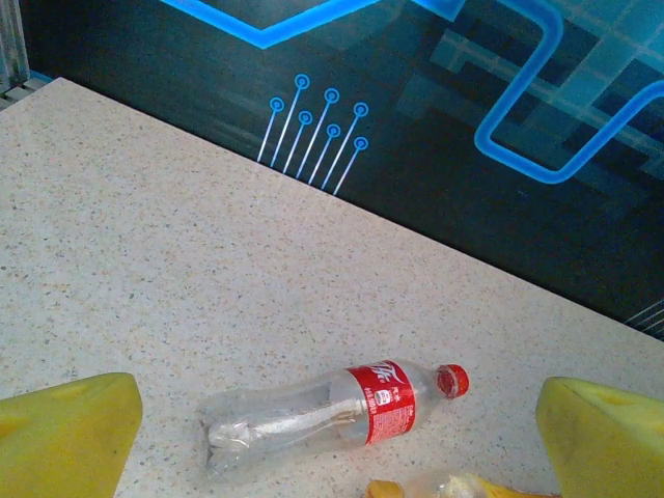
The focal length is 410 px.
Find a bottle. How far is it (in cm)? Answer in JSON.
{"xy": [347, 409], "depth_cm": 30.3}
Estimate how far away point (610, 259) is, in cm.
55.0
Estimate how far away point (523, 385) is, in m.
0.461
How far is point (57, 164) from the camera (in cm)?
40.8
